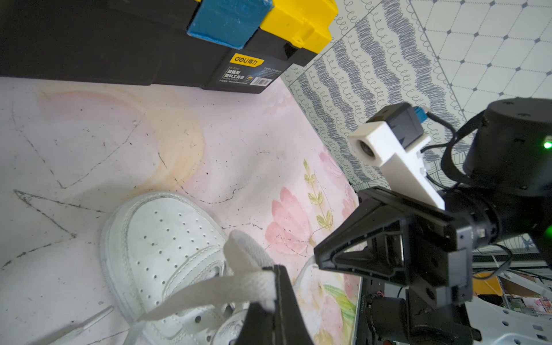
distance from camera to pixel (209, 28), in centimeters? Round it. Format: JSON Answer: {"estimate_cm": 17}
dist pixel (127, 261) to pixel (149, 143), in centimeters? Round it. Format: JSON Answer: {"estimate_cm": 12}
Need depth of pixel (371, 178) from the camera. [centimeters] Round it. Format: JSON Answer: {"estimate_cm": 58}
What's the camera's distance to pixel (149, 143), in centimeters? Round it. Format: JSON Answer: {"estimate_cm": 22}
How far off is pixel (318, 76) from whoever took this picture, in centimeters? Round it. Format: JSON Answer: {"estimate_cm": 50}
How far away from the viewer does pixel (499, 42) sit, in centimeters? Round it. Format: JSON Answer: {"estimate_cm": 34}
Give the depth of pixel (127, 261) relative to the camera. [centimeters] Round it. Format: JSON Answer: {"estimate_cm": 14}
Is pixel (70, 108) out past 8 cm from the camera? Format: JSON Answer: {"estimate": true}
